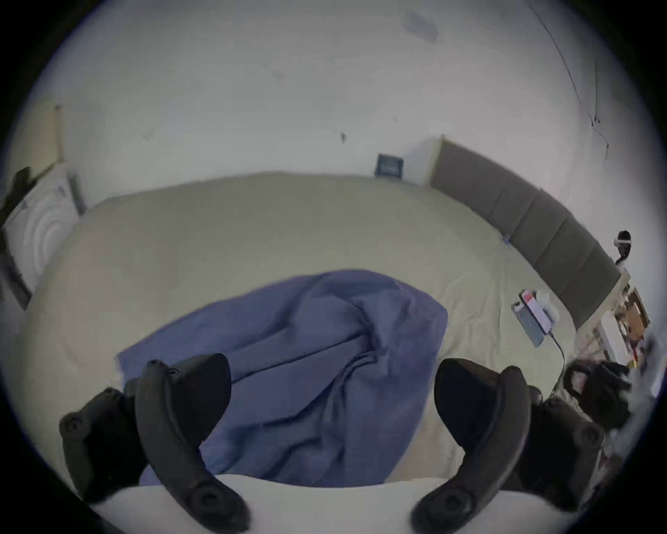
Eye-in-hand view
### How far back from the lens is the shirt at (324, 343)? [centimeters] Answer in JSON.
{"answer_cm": 26}

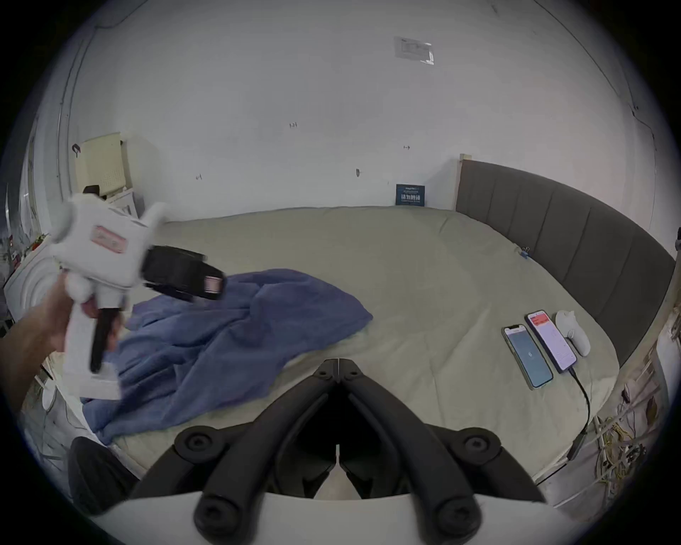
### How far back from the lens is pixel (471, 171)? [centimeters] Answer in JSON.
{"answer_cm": 80}

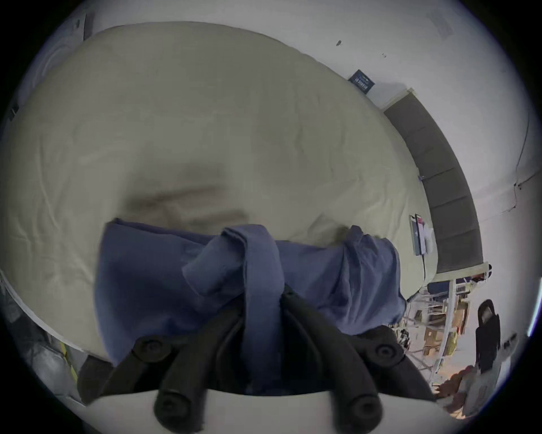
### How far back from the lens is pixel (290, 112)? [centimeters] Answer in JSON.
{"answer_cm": 25}

